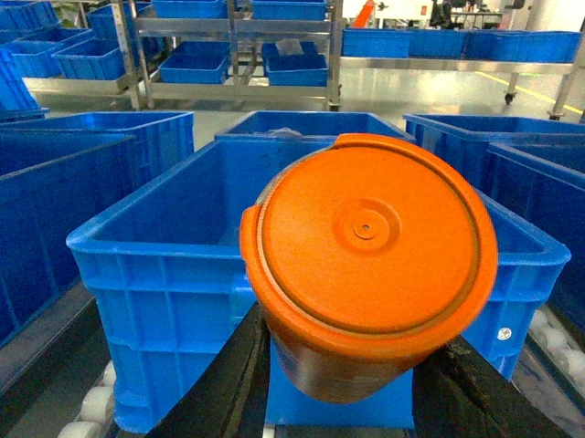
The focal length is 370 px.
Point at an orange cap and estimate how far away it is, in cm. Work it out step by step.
Location: (370, 248)
Edge pixels: (273, 318), (470, 187)
Size in pixels = sqrt((470 - 273)^2 + (318 - 187)^2) = 237 px
Physical size ≈ 4.2 cm
Distance from the camera = focal length * physical size / size in pixels = 370 * 4.2 / 237 = 6.6 cm
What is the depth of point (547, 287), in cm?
23.2
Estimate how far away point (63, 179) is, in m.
0.452
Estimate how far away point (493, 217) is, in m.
0.306
